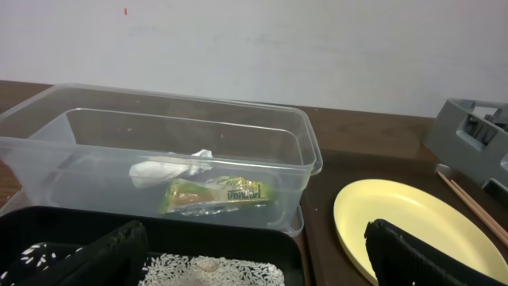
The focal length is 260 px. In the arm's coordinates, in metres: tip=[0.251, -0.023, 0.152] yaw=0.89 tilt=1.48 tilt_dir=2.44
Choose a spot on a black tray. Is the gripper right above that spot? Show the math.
Black tray: at (36, 225)
Going straight down, the gripper lands: below the picture
Offset right in the picture ≈ -0.186 m
Offset up in the picture ≈ 0.100 m
Picture right, in the arm's axes = (cos(yaw), sin(yaw)) = (cos(0.89), sin(0.89)) = (0.629, 0.777)
Picture up, in the arm's axes = (-sin(yaw), cos(yaw)) = (-0.777, 0.629)
Move = offset right × picture right + offset up × picture up = -0.186 × (0.629, 0.777) + 0.100 × (-0.777, 0.629) = (-0.195, -0.082) m
Target = tip + move = (0.251, -0.023) + (-0.195, -0.082) = (0.056, -0.105) m
Length of the move = √((-0.195)² + (-0.082)²) = 0.212 m
Lined up (within 0.02 m)? 0.212 ≥ 0.02, so no
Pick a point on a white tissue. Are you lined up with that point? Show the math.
White tissue: at (151, 173)
Going straight down, the gripper lands: below the picture
Offset right in the picture ≈ -0.089 m
Offset up in the picture ≈ 0.134 m
Picture right, in the arm's axes = (cos(yaw), sin(yaw)) = (cos(0.89), sin(0.89)) = (0.629, 0.777)
Picture up, in the arm's axes = (-sin(yaw), cos(yaw)) = (-0.777, 0.629)
Move = offset right × picture right + offset up × picture up = -0.089 × (0.629, 0.777) + 0.134 × (-0.777, 0.629) = (-0.160, 0.015) m
Target = tip + move = (0.251, -0.023) + (-0.160, 0.015) = (0.091, -0.008) m
Length of the move = √((-0.160)² + 0.015²) = 0.161 m
Lined up (within 0.02 m)? 0.161 ≥ 0.02, so no
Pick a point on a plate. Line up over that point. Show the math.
Plate: at (371, 199)
Going straight down, the gripper lands: below the picture
Offset right in the picture ≈ 0.185 m
Offset up in the picture ≈ 0.201 m
Picture right, in the arm's axes = (cos(yaw), sin(yaw)) = (cos(0.89), sin(0.89)) = (0.629, 0.777)
Picture up, in the arm's axes = (-sin(yaw), cos(yaw)) = (-0.777, 0.629)
Move = offset right × picture right + offset up × picture up = 0.185 × (0.629, 0.777) + 0.201 × (-0.777, 0.629) = (-0.040, 0.270) m
Target = tip + move = (0.251, -0.023) + (-0.040, 0.270) = (0.211, 0.247) m
Length of the move = √((-0.040)² + 0.270²) = 0.273 m
Lined up already (within 0.02 m)? 0.273 ≥ 0.02, so no
